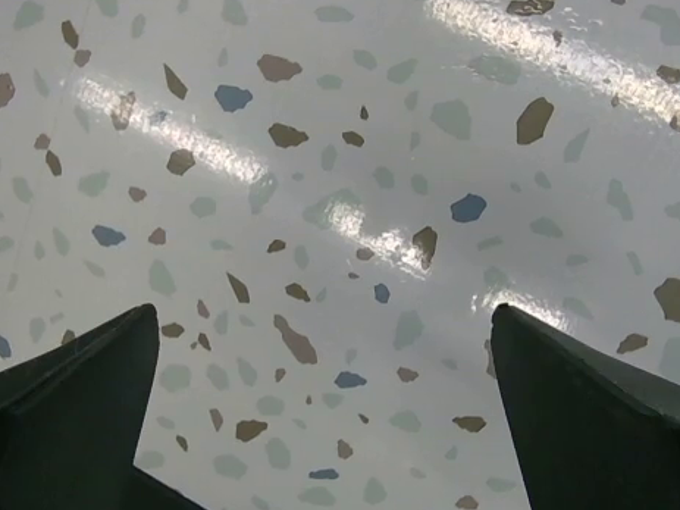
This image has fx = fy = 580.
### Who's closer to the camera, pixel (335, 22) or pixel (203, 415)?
Pixel (335, 22)

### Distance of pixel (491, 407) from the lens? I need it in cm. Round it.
Approximately 28 centimetres

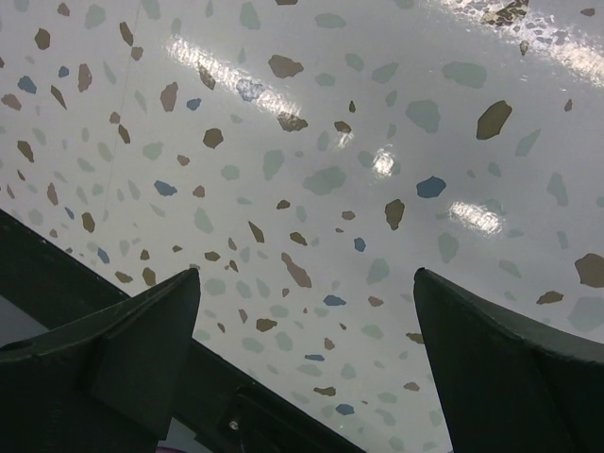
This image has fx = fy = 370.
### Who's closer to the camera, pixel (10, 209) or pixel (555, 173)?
Pixel (555, 173)

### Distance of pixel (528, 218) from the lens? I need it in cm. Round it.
Approximately 20 centimetres

